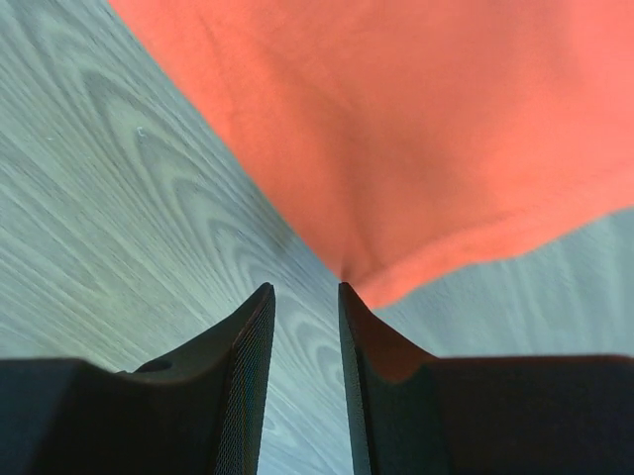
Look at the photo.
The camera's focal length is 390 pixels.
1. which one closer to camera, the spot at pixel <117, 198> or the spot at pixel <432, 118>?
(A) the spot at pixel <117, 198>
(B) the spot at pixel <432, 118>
(B) the spot at pixel <432, 118>
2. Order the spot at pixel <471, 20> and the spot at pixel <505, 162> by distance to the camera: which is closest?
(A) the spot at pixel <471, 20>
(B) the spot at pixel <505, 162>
(A) the spot at pixel <471, 20>
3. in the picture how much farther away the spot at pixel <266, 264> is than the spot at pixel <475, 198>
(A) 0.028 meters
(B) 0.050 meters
(A) 0.028 meters
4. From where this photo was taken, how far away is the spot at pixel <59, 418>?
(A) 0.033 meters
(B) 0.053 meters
(A) 0.033 meters
